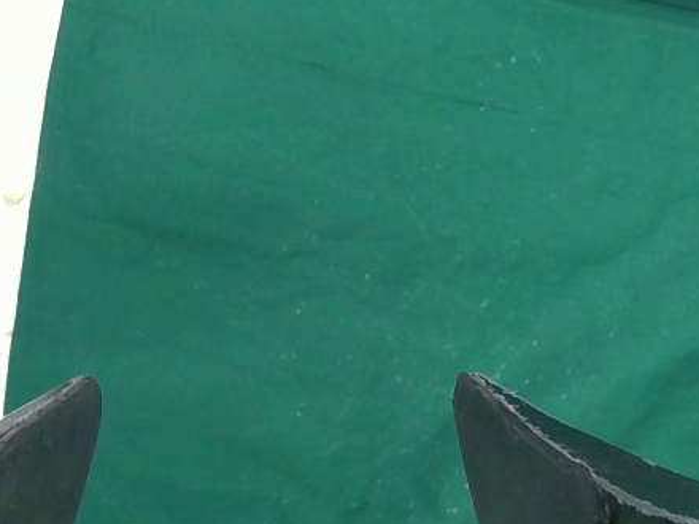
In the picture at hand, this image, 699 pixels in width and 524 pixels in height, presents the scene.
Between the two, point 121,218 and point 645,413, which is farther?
point 645,413

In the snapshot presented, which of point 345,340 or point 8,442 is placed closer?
point 8,442

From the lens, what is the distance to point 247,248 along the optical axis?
0.279m

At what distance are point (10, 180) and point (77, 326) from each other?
6.8 centimetres

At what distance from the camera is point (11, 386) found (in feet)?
0.824

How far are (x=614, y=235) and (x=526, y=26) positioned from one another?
0.118m

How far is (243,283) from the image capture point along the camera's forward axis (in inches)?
10.98

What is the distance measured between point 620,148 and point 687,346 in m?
0.113

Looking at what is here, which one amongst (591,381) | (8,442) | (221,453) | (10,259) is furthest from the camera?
(591,381)

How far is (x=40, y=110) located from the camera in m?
0.258

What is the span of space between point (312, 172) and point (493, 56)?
0.114 m

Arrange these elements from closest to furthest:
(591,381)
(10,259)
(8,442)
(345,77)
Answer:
(8,442) < (10,259) < (345,77) < (591,381)

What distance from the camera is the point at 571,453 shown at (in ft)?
0.311

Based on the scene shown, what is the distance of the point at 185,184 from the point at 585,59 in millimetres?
220

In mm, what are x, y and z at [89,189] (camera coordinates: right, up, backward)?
(-111, 31, -259)

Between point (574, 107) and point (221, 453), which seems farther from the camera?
point (574, 107)

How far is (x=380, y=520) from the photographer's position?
293mm

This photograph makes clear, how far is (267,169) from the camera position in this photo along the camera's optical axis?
282 mm

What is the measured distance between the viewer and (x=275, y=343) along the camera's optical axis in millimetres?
283

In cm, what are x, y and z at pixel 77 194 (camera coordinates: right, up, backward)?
(-11.6, 2.9, -25.8)

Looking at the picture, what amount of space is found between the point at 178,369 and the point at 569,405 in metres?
0.195

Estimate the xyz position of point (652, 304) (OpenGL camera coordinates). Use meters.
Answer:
(0.161, -0.023, -0.338)

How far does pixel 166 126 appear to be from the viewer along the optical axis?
26.9 cm
